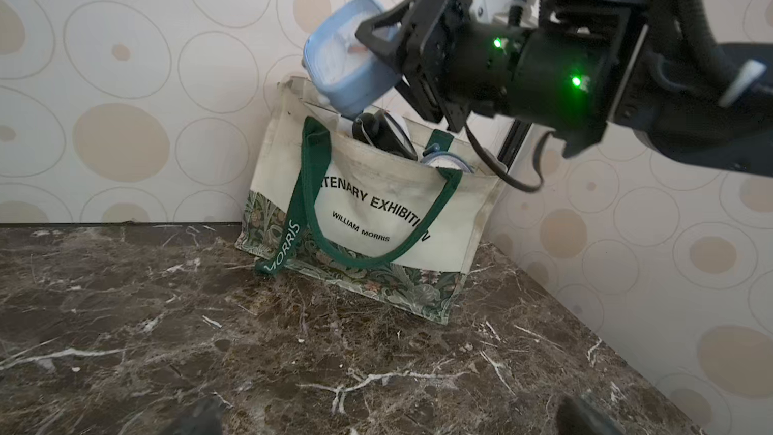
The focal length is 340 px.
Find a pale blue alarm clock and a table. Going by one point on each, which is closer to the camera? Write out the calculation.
Pale blue alarm clock: at (338, 60), depth: about 28.8 cm
Table: at (116, 341), depth: about 34.1 cm
Compare the depths: 28.8 < 34.1
Closer to the camera: pale blue alarm clock
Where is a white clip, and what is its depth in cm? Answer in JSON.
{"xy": [744, 79], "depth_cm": 15.9}
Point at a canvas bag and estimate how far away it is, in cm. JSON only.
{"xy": [380, 214], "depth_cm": 41.8}
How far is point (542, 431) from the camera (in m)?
0.42
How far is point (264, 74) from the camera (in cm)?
51.1
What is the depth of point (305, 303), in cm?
46.7
